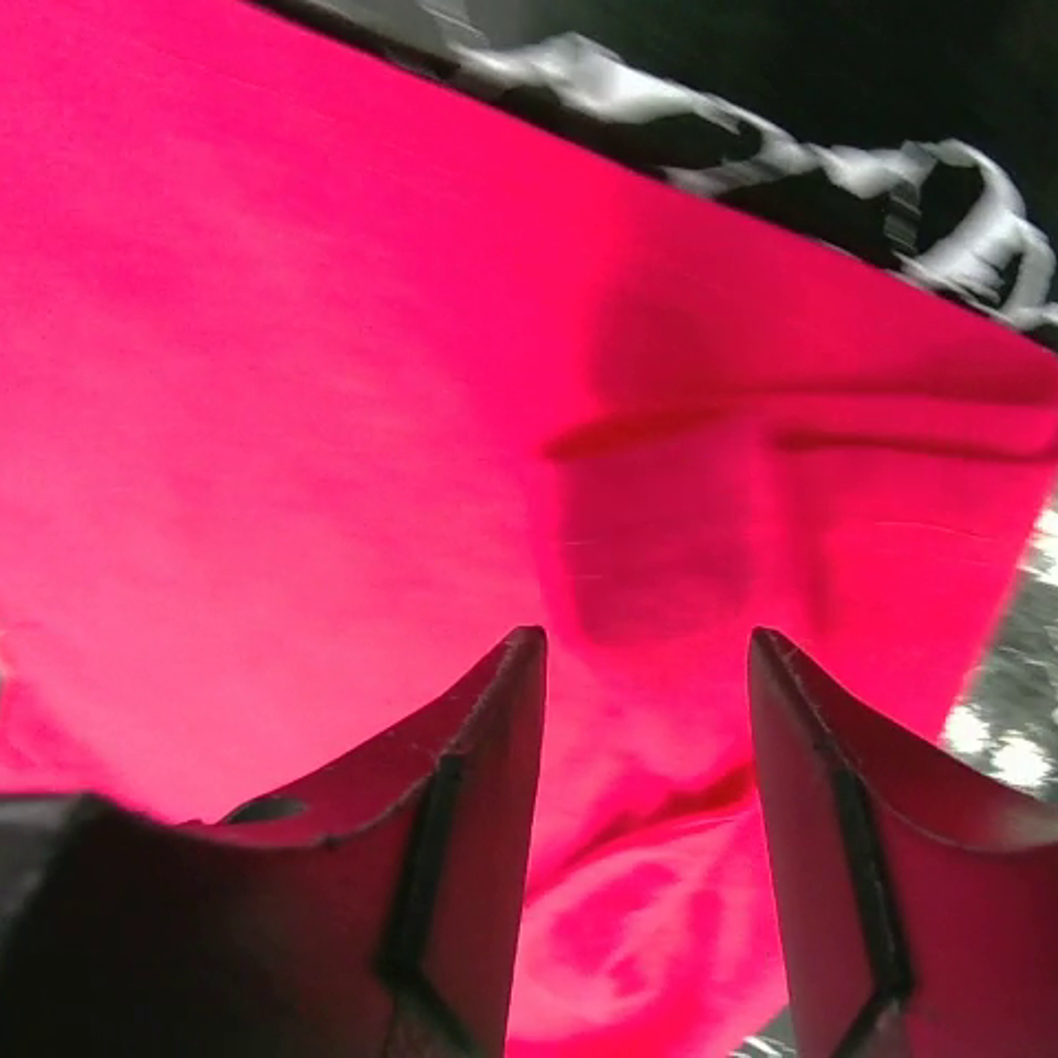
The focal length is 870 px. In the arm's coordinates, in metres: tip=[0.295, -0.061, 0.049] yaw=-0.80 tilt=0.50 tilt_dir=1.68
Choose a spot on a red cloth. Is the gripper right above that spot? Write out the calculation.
Red cloth: pixel (340, 380)
Going straight down, the gripper lands at: (717, 544)
Error right in the picture ~ -0.091 m
Error up in the picture ~ 0.023 m
Picture right, in the arm's axes = (cos(yaw), sin(yaw)) = (cos(-0.80), sin(-0.80)) = (0.697, -0.717)
Picture up, in the arm's axes = (-sin(yaw), cos(yaw)) = (0.717, 0.697)
Move = error right * picture right + error up * picture up = -0.091 * (0.697, -0.717) + 0.023 * (0.717, 0.697) = (-0.047, 0.081) m
New position = tip + move = (0.295, -0.061) + (-0.047, 0.081) = (0.248, 0.020) m
Length of the move = sqrt((-0.047)**2 + 0.081**2) = 0.094 m
Lined up (within 0.02 m)? 0.094 >= 0.02, so no
